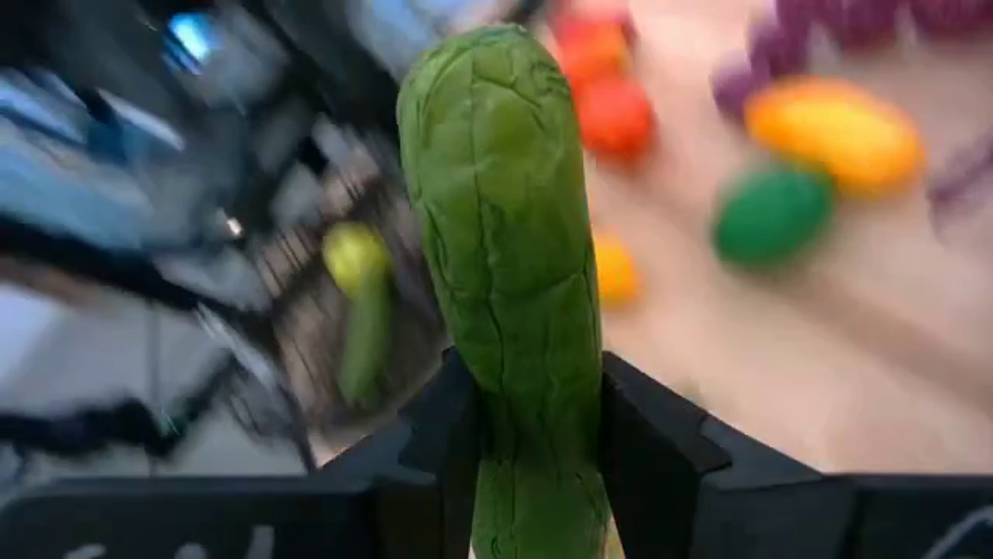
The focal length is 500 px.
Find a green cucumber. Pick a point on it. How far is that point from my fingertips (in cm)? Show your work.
Where the fingertips would meet: at (539, 369), depth ≈ 10.9 cm
Green cucumber: at (505, 266), depth ≈ 7.6 cm
Forward = object depth - fingertip depth = 7.6 - 10.9 = -3.3 cm
Right of the fingertips ≈ -0.8 cm
Down from the fingertips ≈ -2.1 cm
Distance = √(forward² + right² + down²) = √((-3.3)² + (-0.8)² + (-2.1)²) = 4.0 cm
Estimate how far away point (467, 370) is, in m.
0.091
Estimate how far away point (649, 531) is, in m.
0.074
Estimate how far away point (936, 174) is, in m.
0.339
